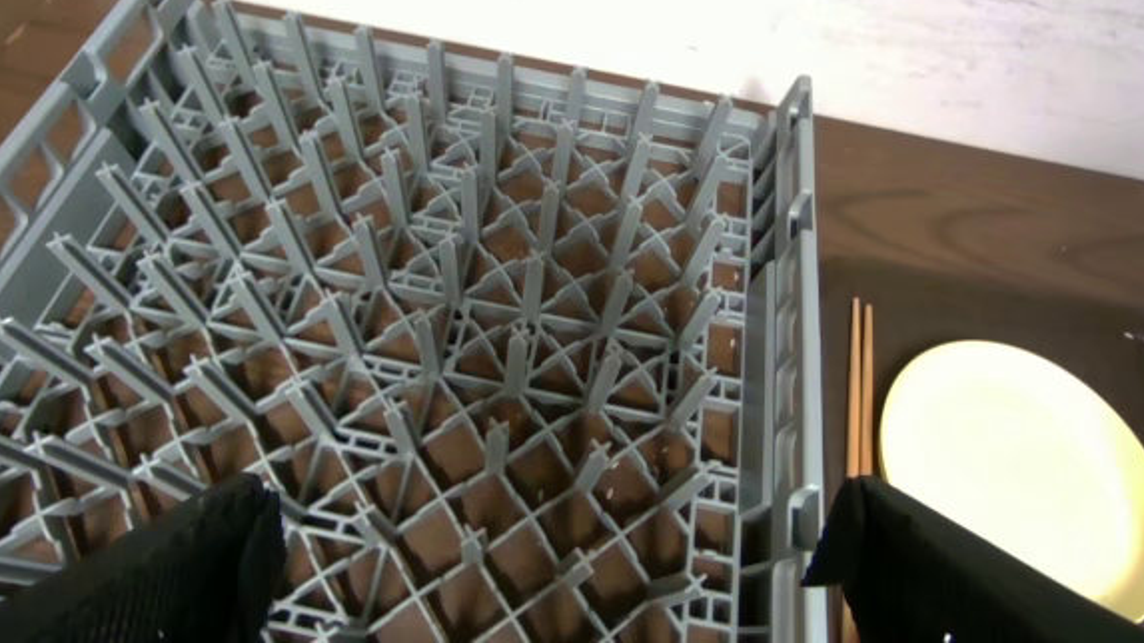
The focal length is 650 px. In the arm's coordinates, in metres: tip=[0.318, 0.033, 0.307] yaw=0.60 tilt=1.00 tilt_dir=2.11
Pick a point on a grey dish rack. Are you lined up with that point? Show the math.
Grey dish rack: at (396, 274)
Where the gripper would land if it went straight down: (491, 629)
Offset right in the image ≈ -0.077 m
Offset up in the image ≈ 0.221 m
Image right, in the arm's axes = (cos(yaw), sin(yaw)) = (cos(0.60), sin(0.60)) = (0.825, 0.565)
Image up, in the arm's axes = (-sin(yaw), cos(yaw)) = (-0.565, 0.825)
Move = offset right × image right + offset up × image up = -0.077 × (0.825, 0.565) + 0.221 × (-0.565, 0.825) = (-0.188, 0.139) m
New position = tip + move = (0.318, 0.033) + (-0.188, 0.139) = (0.130, 0.172) m
Length of the move = √((-0.188)² + 0.139²) = 0.234 m
Lined up (within 0.02 m)? 0.234 ≥ 0.02, so no
